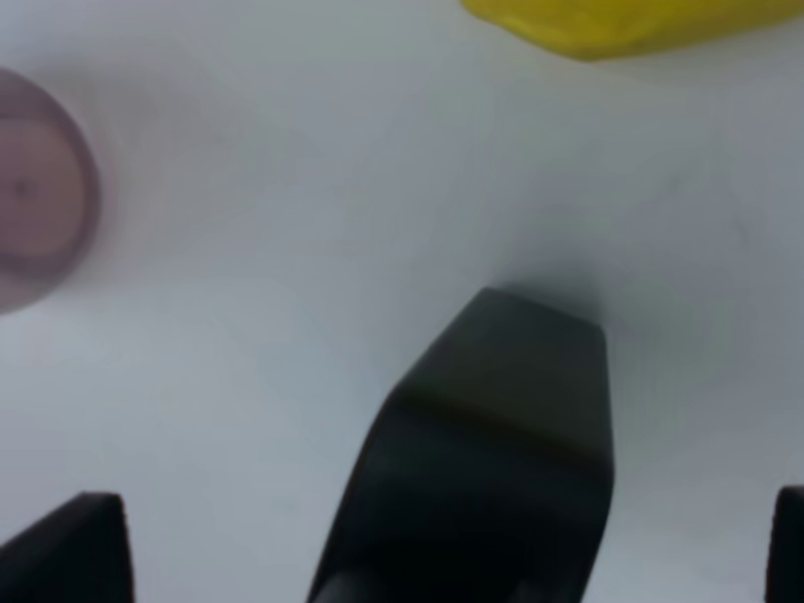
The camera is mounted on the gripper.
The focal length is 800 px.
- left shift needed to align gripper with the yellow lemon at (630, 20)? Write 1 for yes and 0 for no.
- 0
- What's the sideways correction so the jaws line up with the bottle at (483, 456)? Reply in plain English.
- Roughly 0.3 cm right.
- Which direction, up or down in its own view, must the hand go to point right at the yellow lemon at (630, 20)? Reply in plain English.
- The answer is up.
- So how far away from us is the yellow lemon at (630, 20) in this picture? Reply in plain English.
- That's 13.9 cm.
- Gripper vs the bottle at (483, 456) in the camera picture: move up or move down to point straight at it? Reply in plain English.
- Should be up.
